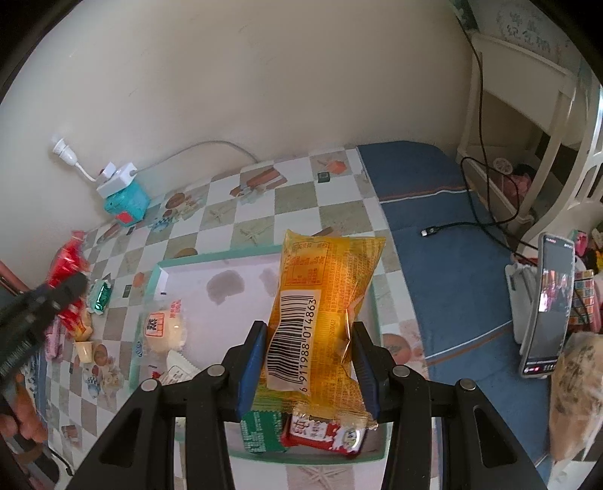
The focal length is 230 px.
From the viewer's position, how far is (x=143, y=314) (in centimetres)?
24.8

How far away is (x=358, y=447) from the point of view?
0.151 m

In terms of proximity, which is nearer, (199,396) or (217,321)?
(199,396)

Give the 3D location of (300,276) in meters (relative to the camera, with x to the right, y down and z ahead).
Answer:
(-0.002, 0.005, 0.115)

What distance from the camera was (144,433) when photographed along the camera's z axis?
41mm

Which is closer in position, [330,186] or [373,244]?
[373,244]

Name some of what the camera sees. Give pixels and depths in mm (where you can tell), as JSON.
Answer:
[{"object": "stand", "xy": [520, 295]}, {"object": "orange-yellow snack packet", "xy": [320, 301], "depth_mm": 106}, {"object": "round bun", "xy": [165, 328], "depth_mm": 224}, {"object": "red-and-white packet", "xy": [324, 433], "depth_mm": 161}]

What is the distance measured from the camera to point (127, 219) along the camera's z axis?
40.0 cm

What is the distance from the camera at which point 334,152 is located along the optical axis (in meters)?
0.382

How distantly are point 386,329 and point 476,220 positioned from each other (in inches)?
8.91

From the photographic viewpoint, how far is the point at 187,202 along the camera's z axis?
16.04 inches

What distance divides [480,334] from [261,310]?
0.848 feet

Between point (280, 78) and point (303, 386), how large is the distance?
41.6 centimetres

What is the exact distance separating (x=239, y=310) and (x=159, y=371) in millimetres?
131

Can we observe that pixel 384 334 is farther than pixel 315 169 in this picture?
No

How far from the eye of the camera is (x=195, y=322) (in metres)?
0.266

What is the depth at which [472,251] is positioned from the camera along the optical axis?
25.4 cm

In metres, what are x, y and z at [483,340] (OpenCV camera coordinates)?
(0.202, 0.085, 0.195)
